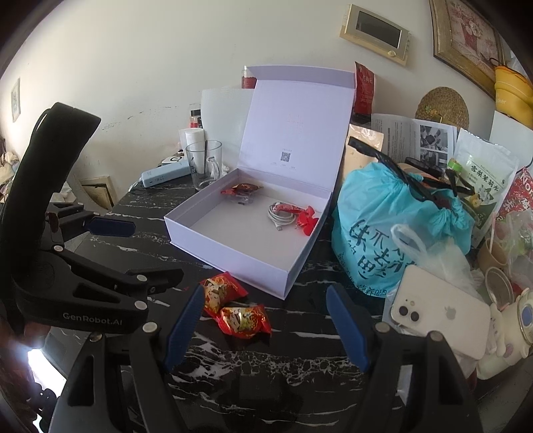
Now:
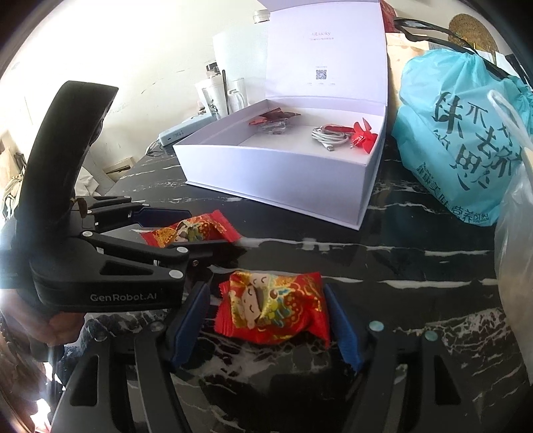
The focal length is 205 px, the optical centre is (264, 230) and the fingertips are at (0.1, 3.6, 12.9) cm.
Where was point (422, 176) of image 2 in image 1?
[340, 261]
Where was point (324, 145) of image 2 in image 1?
[275, 225]
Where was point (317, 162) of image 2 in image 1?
[258, 263]
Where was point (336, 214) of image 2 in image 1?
[271, 289]
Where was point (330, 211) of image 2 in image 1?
[267, 287]
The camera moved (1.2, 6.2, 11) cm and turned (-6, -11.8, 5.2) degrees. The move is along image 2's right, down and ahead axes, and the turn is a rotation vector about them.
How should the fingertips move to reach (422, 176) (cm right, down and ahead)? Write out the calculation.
Match in image 1: (340, 261)
Lens distortion: too large to triangulate
Depth by eye ≈ 16.6 cm
Right of the camera ≈ 16.8 cm
Down from the camera ≈ -5.8 cm
From the fingertips = (right, down, depth) − fingertips = (16.8, -5.8, 16.6) − (0.1, 3.6, 12.9) = (16.7, -9.4, 3.7) cm
Would the fingertips close on that exact spot? no
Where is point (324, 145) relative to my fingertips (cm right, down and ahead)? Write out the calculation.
Match in image 1: (275, 225)
Lens distortion: too large to triangulate
Depth by eye ≈ 25.5 cm
Right of the camera ≈ 8.2 cm
Down from the camera ≈ -11.6 cm
From the fingertips = (right, down, depth) − fingertips = (8.2, -11.6, 25.5) − (0.1, 3.6, 12.9) = (8.1, -15.2, 12.6) cm
Would the fingertips close on that exact spot? no
